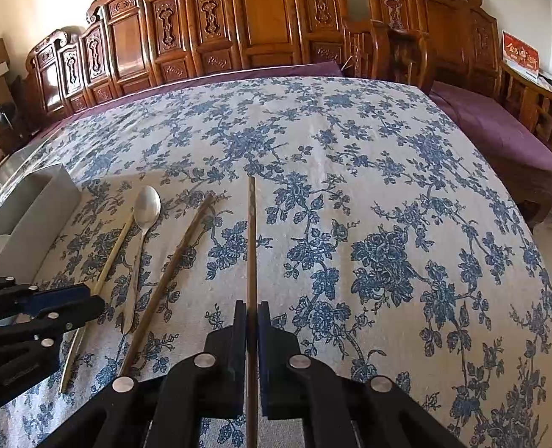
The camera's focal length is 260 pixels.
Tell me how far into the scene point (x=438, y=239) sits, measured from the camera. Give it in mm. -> 186 millimetres
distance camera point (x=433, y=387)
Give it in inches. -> 4.4 inches
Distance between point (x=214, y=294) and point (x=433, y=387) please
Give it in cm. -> 15.7 centimetres
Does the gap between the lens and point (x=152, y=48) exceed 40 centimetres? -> Yes
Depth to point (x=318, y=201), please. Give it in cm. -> 22.3 centimetres
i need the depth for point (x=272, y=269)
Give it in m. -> 0.180 metres
